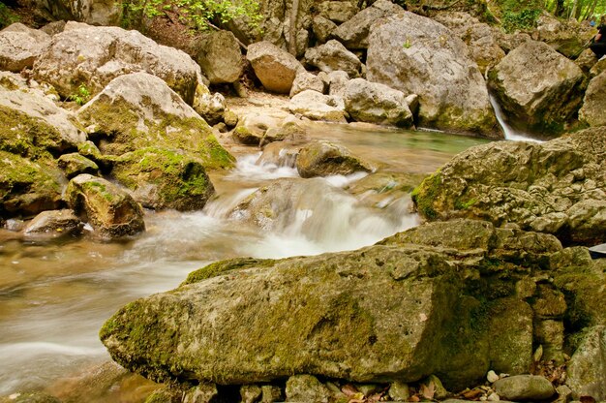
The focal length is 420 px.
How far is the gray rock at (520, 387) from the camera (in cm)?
227.3
